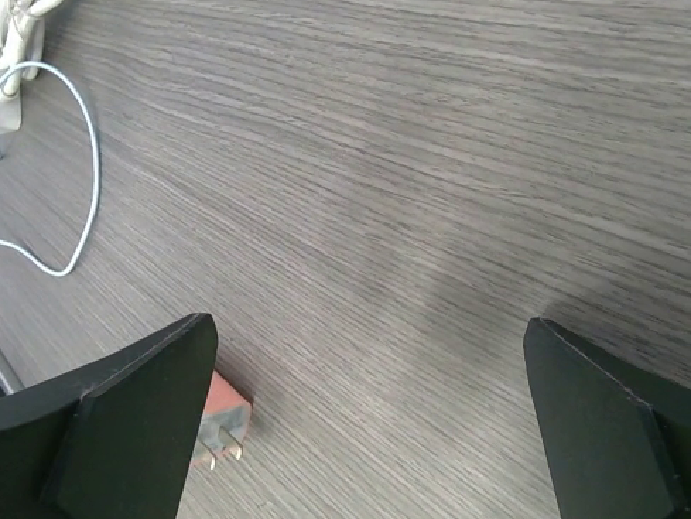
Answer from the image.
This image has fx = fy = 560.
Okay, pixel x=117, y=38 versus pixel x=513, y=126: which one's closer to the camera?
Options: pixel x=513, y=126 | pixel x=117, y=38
pixel x=513, y=126

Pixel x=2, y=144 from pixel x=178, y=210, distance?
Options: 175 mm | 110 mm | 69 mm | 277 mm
277 mm

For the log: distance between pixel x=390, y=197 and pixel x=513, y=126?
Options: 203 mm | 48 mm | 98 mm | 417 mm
48 mm

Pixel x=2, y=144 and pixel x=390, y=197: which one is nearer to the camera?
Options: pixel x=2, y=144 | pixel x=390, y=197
pixel x=390, y=197

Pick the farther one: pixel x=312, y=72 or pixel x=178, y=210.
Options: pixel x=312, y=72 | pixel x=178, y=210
pixel x=178, y=210

